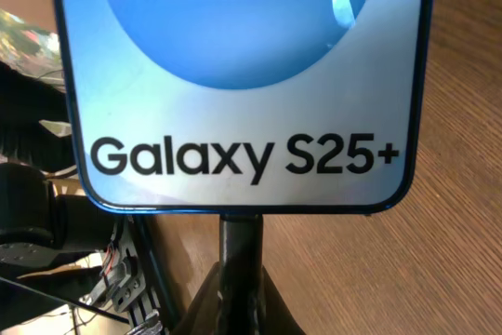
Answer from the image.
tool tip to the slim rectangular blue-screened phone at pixel (244, 98):
6 cm
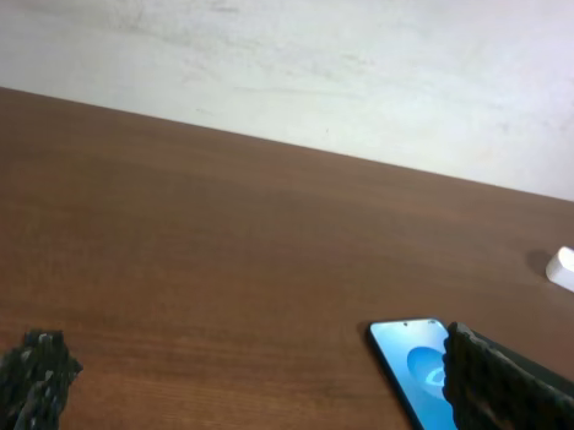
tool tip to the phone at pixel (405, 339):
27 cm
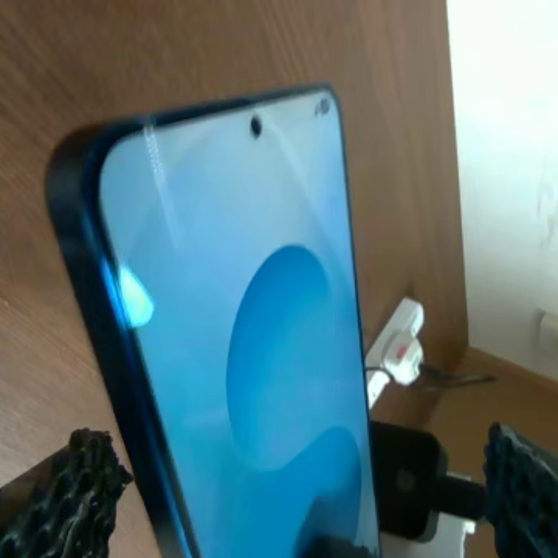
tool tip to the phone at pixel (200, 200):
5 cm
